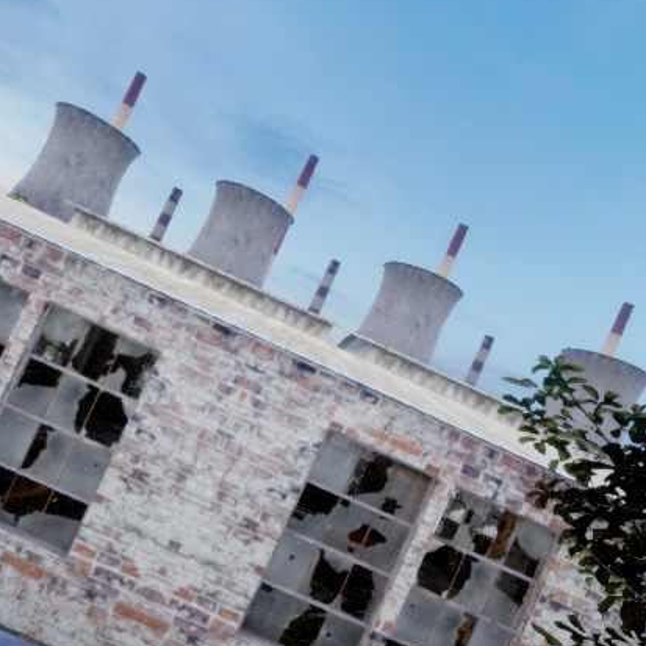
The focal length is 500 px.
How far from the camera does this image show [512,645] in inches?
278

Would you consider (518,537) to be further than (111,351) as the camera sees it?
No

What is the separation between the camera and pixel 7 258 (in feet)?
22.2

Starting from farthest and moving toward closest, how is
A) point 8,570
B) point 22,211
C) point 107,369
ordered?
point 107,369, point 22,211, point 8,570

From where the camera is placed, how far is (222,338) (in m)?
6.92

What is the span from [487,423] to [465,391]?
2023 cm

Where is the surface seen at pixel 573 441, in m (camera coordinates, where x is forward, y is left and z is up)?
(30.22, -14.80, -7.20)

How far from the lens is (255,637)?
6756 millimetres

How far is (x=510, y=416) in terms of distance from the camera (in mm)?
30017

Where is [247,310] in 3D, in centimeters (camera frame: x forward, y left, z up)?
(1119, 171, 24)

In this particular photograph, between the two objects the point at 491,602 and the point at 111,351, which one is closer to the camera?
the point at 491,602

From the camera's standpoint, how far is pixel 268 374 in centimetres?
694

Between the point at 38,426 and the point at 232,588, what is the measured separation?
411 inches

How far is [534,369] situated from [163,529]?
18.1ft

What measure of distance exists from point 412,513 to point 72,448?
10.6 meters

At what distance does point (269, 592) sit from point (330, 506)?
708cm

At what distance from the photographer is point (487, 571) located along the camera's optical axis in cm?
1031

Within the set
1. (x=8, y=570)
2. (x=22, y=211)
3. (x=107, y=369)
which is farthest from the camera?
(x=107, y=369)

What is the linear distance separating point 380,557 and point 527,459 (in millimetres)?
11775

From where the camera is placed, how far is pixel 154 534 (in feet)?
21.8

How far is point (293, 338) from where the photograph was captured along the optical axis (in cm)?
911

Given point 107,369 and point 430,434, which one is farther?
point 107,369

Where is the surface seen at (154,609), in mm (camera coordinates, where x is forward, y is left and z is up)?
(6551, 2335, -3961)
